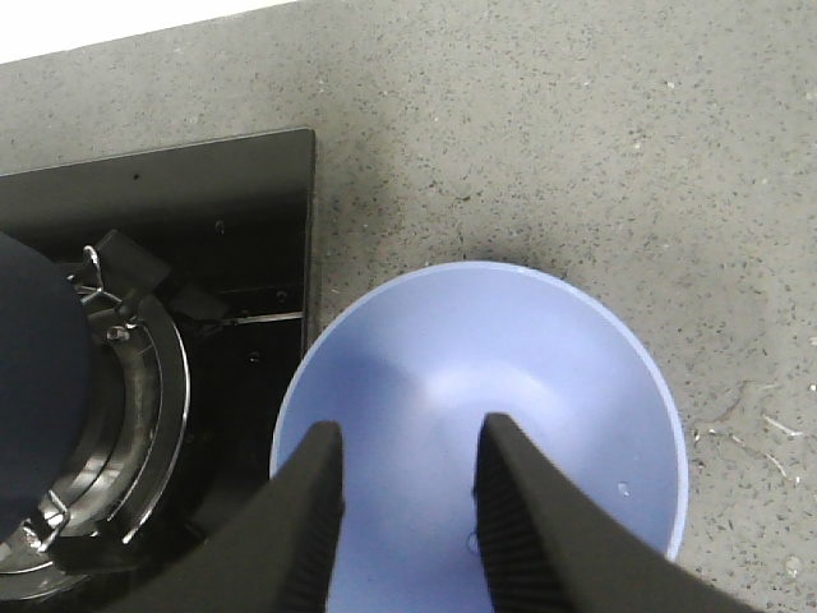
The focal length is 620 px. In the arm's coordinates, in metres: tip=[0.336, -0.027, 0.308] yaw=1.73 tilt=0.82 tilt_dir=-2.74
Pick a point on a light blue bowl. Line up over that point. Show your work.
Light blue bowl: at (452, 344)
Spot straight below the gripper: (521, 526)
Gap right in the image ≈ -0.021 m
Gap up in the image ≈ 0.077 m
Image right, in the arm's axes = (cos(yaw), sin(yaw)) = (cos(1.73), sin(1.73)) = (-0.159, 0.987)
Image up, in the arm's axes = (-sin(yaw), cos(yaw)) = (-0.987, -0.159)
Move = gap right * image right + gap up * image up = -0.021 * (-0.159, 0.987) + 0.077 * (-0.987, -0.159) = (-0.073, -0.033) m
New position = tip + move = (0.336, -0.027) + (-0.073, -0.033) = (0.263, -0.060) m
Distance to move = sqrt((-0.073)^2 + (-0.033)^2) = 0.080 m
Lined up to begin with (within 0.02 m)? 0.080 >= 0.02, so no
